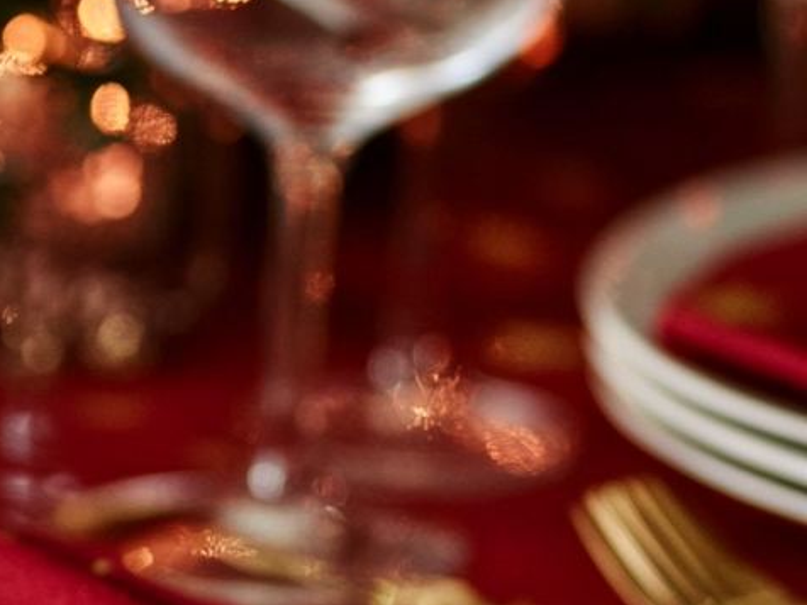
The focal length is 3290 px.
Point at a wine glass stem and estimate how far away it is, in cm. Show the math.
Pixel: (294, 310)
Edge pixels: (277, 499), (311, 144)
Size in the image = √((311 - 277)² + (499 - 144)²) = 357 px
Real size ≈ 8.8 cm
Distance from the camera = focal length · real size / size in the image = 3290 · 8.8 / 357 = 81.1 cm
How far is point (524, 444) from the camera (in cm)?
89.4
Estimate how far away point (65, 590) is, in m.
0.660
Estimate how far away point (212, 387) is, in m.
0.945
